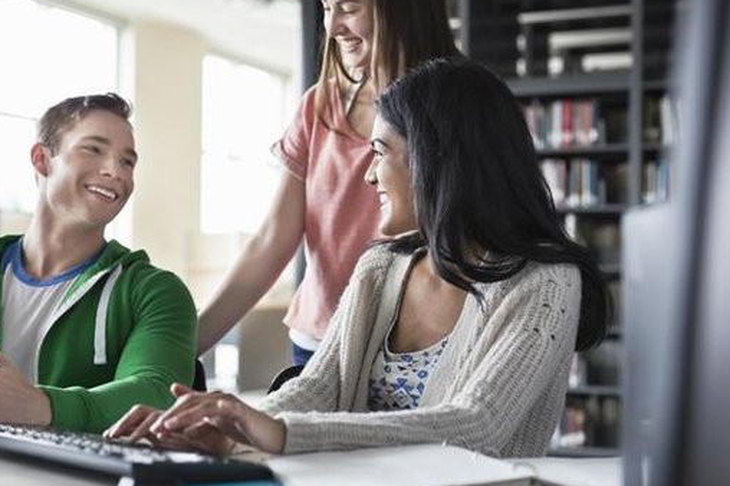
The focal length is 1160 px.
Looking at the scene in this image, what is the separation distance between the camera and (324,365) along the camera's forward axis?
1.46 m

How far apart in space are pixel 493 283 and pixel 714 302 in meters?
1.00

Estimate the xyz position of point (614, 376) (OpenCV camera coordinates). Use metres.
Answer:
(1.20, 0.64, 5.60)

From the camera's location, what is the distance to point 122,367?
1.59 m

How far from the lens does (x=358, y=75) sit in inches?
76.0

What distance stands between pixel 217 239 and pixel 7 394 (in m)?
5.19

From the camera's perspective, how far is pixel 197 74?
854 centimetres

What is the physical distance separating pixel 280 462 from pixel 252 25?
7492 millimetres

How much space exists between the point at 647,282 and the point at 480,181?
2.68 ft

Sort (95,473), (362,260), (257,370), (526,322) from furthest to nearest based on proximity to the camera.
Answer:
1. (257,370)
2. (362,260)
3. (526,322)
4. (95,473)

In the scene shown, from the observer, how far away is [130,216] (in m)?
7.97

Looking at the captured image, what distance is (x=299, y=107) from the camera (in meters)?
2.02

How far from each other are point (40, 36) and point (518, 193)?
249 inches

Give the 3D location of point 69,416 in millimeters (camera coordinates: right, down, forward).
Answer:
(-337, 197, 1316)

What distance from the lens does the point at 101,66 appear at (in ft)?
25.6

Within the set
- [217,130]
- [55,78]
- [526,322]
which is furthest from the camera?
[217,130]

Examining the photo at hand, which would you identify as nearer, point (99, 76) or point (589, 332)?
point (589, 332)

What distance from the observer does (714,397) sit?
0.41 metres

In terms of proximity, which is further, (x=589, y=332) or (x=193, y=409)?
(x=589, y=332)

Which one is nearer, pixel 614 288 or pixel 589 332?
pixel 589 332

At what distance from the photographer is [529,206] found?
144cm

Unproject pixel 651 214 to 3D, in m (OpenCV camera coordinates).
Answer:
(0.15, -0.01, 0.60)

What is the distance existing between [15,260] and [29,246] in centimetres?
3
